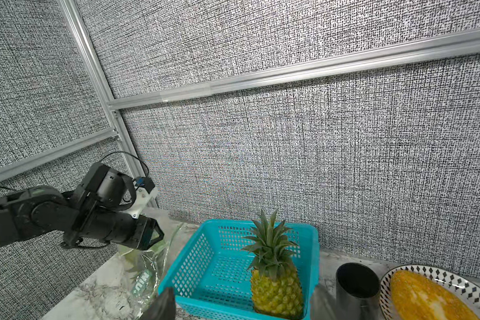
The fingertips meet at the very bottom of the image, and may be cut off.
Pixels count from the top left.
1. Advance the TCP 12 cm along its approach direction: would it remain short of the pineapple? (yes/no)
Yes
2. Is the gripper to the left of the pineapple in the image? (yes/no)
Yes
